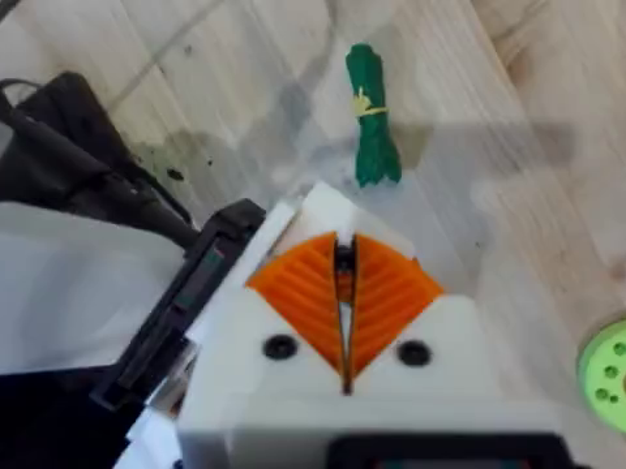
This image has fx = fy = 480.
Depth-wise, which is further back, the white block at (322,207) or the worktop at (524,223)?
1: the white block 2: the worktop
2: the worktop
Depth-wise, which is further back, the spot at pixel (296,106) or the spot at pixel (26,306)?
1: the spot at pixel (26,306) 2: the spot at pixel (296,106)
2: the spot at pixel (296,106)
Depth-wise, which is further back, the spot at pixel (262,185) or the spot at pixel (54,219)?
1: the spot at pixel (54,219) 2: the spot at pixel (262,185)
2: the spot at pixel (262,185)
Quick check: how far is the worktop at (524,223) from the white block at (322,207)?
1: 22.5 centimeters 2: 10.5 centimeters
1: 22.5 centimeters
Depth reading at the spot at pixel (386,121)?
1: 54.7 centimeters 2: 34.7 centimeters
2: 34.7 centimeters
